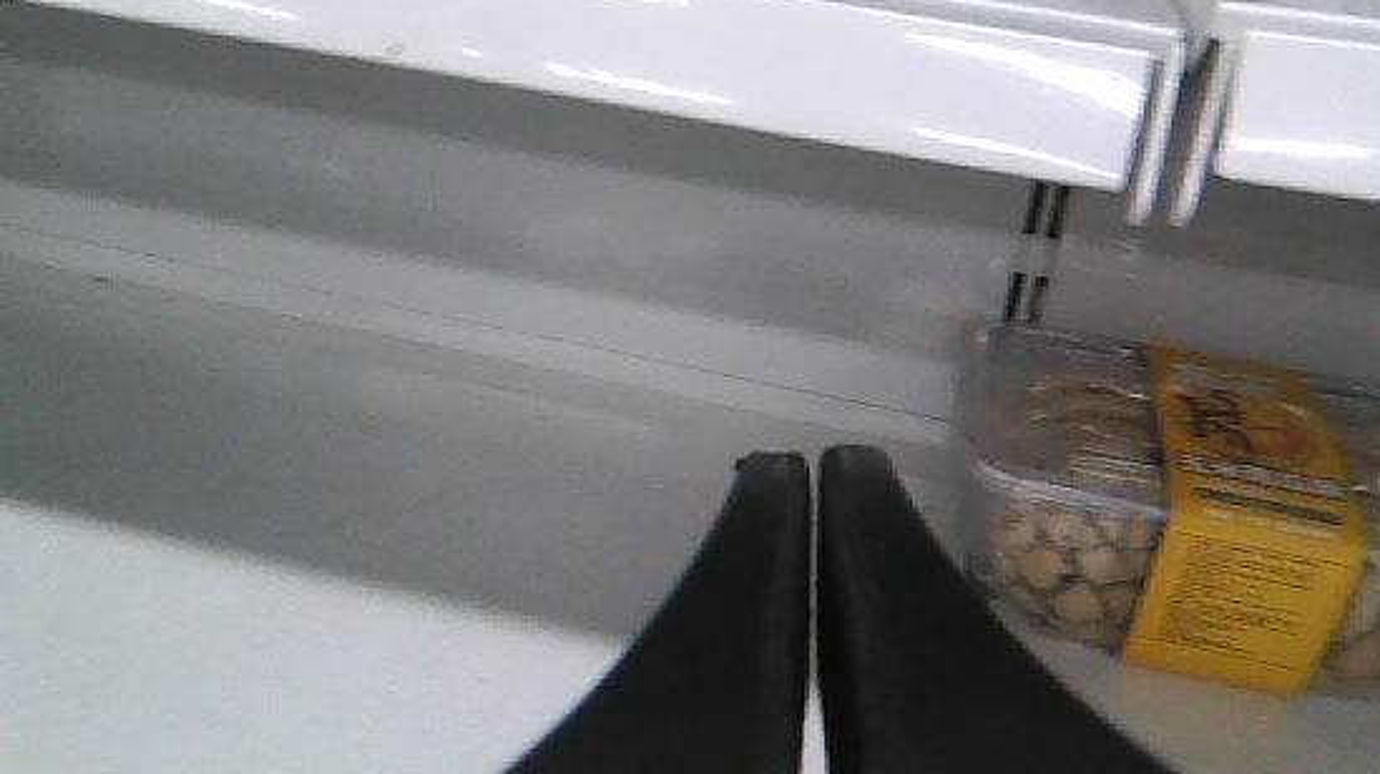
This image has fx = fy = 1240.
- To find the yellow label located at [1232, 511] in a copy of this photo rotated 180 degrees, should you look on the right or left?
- Left
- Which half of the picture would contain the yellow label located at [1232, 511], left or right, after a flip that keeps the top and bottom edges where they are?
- Left
